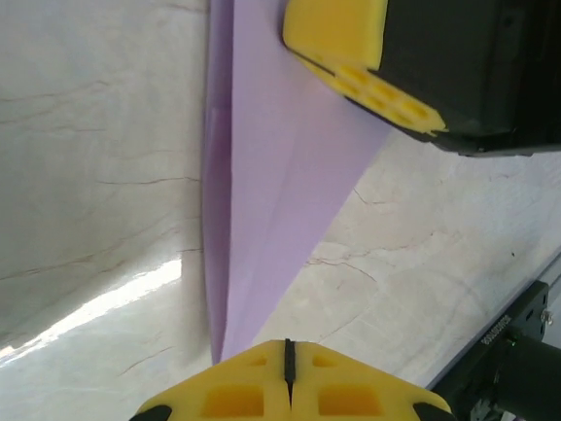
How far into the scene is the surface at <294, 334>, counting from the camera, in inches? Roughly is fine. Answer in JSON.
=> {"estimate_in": 7}
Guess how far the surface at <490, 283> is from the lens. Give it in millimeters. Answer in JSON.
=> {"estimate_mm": 295}
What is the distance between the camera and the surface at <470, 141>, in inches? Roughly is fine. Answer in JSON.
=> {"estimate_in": 5}
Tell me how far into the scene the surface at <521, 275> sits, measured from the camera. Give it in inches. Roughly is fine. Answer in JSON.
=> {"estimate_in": 13}
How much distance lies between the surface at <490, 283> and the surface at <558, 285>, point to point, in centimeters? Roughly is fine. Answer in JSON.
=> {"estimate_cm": 18}
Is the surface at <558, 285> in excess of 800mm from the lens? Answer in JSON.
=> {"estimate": false}
